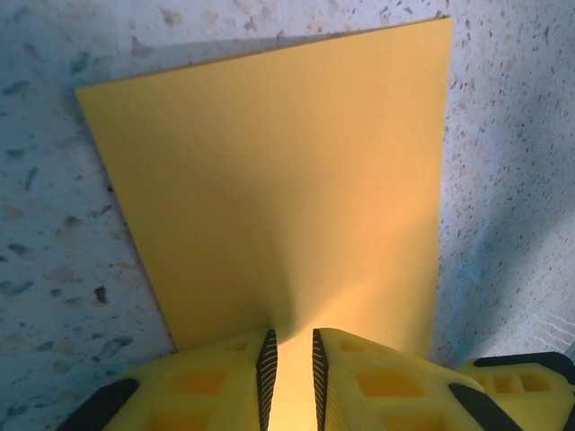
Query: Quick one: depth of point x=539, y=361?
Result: 15.4 cm.
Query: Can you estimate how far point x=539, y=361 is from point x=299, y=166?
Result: 15.2 cm.
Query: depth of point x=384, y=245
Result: 11.1 cm.
